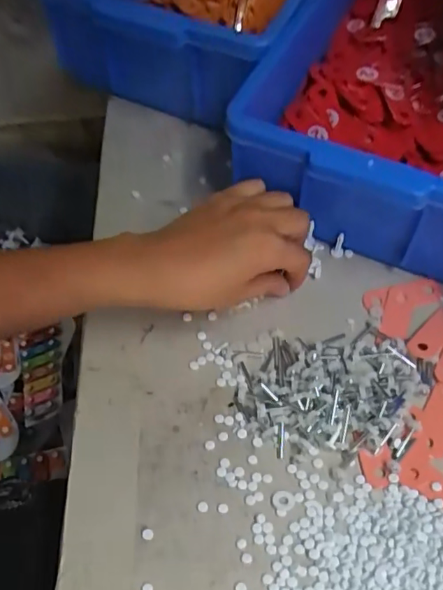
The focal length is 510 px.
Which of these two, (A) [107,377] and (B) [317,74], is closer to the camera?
(A) [107,377]

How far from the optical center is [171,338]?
0.439 metres

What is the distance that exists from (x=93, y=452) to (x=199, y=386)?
0.099 meters

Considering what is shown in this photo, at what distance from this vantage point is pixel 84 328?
17.00 inches

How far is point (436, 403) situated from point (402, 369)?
0.125 ft

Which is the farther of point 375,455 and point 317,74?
point 317,74

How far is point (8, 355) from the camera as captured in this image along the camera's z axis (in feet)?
3.003

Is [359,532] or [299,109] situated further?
[299,109]

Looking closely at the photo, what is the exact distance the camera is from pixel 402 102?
1.716 feet

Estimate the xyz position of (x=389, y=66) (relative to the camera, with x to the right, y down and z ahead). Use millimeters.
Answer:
(164, -201, 588)

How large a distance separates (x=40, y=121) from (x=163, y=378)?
75.4cm

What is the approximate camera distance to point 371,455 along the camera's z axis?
1.201 ft

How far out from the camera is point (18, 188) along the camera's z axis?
0.977 m

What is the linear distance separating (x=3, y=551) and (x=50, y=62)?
3.232 ft

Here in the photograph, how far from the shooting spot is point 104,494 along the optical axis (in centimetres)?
35.2

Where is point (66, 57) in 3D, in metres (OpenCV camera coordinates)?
(-0.153, -0.212, 0.597)

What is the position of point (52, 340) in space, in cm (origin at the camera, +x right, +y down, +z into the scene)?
(-30.5, 9.8, 93.5)

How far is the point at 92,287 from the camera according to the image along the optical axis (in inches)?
14.93

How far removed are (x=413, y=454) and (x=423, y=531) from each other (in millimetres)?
60

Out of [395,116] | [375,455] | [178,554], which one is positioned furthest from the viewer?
[395,116]

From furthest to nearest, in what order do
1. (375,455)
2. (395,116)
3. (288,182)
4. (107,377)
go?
(395,116), (288,182), (107,377), (375,455)

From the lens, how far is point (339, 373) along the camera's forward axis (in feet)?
1.338

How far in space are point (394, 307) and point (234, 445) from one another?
0.185 m
